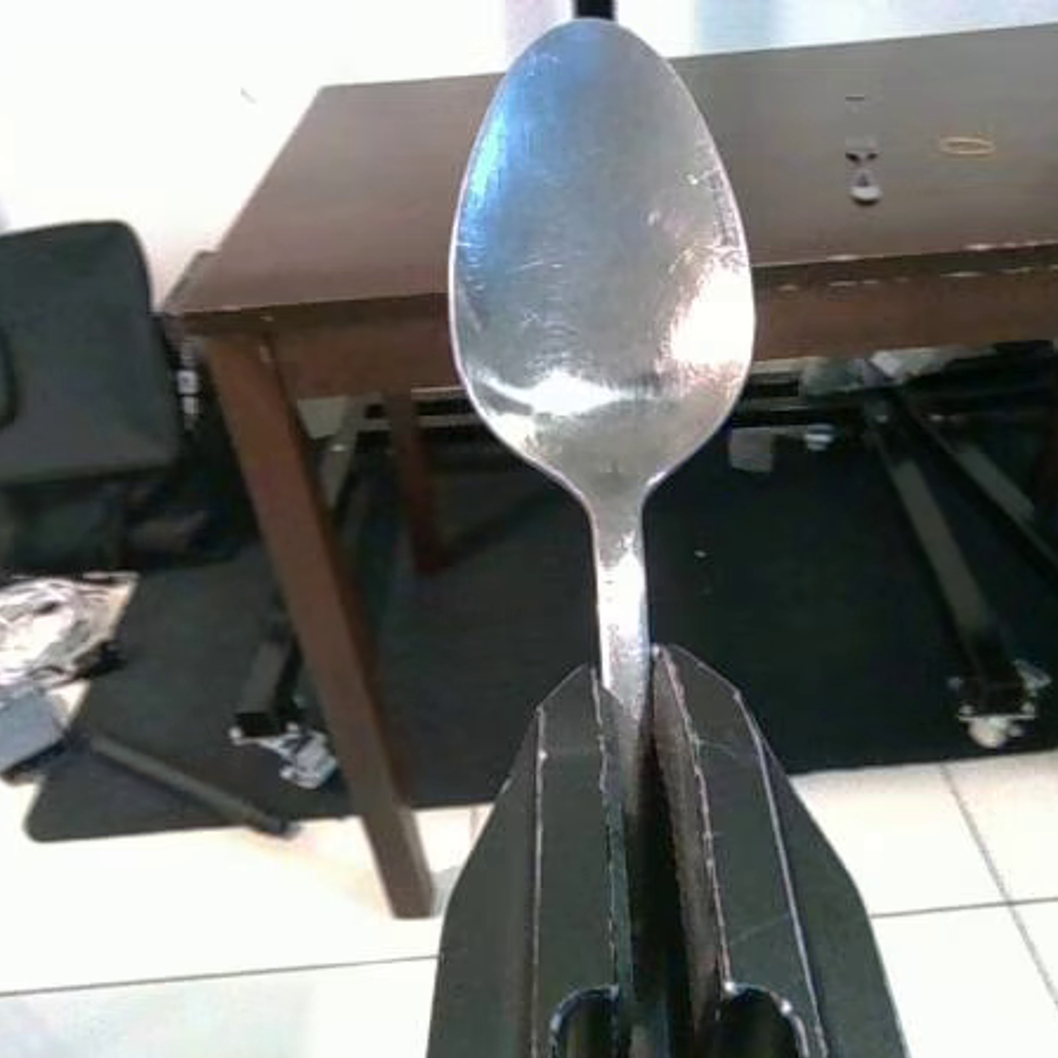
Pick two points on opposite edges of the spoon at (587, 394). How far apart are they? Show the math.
Actual size ~ 3.6 cm
Edges: (468, 394), (738, 394)
Apparent size = 738 - 468 = 270 px
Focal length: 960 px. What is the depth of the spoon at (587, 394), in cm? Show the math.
Distance from the camera = focal length * actual size / apparent size = 960 * 3.6 / 270 = 12.8 cm
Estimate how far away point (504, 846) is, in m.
0.081
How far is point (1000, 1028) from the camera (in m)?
0.807
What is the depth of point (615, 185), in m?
0.128
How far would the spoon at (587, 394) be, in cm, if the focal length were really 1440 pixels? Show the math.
Distance from the camera = focal length * actual size / apparent size = 1440 * 3.6 / 270 = 19.2 cm
